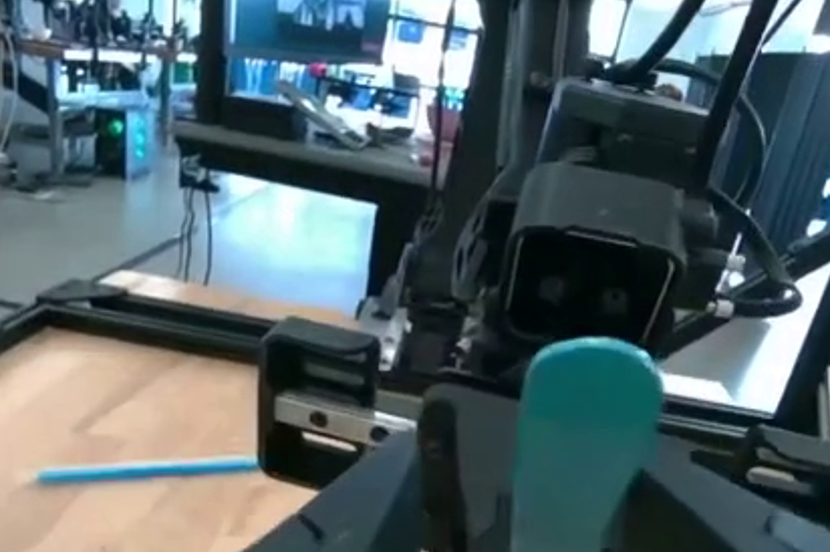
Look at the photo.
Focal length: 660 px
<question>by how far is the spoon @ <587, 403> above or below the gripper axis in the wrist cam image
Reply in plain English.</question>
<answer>Go 1.8 centimeters up.</answer>
